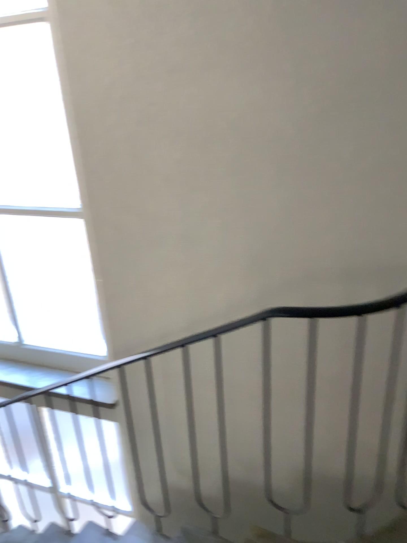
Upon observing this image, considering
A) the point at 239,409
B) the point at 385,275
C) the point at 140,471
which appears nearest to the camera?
the point at 385,275

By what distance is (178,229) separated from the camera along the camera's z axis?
5.99 ft

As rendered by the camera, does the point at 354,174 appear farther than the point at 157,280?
No

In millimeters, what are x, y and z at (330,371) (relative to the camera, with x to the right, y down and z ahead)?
(518, 427, 1817)

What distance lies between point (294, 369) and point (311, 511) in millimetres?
788

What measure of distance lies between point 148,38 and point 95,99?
0.32 metres

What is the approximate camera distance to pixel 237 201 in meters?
1.69

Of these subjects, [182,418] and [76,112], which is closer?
[76,112]

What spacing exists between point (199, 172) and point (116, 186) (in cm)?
38

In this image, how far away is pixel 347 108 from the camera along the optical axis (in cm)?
143

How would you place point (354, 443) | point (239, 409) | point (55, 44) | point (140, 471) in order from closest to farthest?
point (55, 44) < point (354, 443) < point (239, 409) < point (140, 471)

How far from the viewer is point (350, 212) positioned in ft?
5.10

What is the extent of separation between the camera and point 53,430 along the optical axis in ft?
9.98

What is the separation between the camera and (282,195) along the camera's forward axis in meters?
1.62

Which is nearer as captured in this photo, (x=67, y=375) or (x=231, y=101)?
(x=231, y=101)

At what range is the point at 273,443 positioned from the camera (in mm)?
2070

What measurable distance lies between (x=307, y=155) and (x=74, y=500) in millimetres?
2683

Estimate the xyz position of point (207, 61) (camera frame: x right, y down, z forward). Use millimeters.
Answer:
(18, -695, 1533)

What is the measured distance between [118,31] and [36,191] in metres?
1.03

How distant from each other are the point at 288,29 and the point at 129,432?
6.57 ft

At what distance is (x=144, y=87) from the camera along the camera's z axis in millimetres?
1650

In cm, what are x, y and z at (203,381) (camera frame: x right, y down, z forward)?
(0, 54, 209)

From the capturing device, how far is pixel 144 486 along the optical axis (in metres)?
2.51
